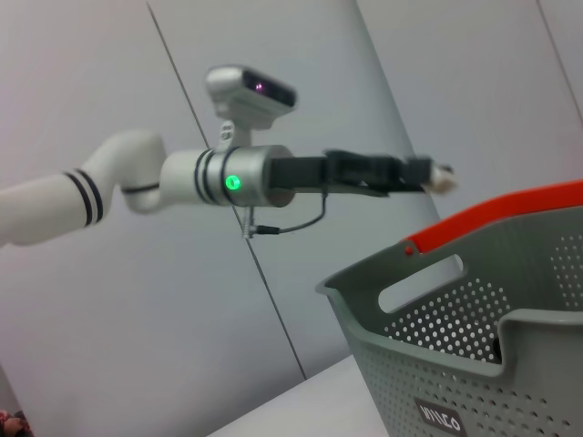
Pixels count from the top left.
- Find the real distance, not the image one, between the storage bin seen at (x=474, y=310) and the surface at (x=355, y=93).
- 48.9 cm
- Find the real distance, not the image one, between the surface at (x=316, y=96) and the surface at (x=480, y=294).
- 47.6 cm
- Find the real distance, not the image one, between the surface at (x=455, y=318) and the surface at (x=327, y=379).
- 29.2 cm
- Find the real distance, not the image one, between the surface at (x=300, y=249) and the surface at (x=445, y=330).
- 37.5 cm
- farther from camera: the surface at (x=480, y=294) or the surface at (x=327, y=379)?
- the surface at (x=327, y=379)
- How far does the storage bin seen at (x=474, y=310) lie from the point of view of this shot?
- 60.6 cm
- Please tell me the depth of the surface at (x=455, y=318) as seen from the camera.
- 60.1 cm
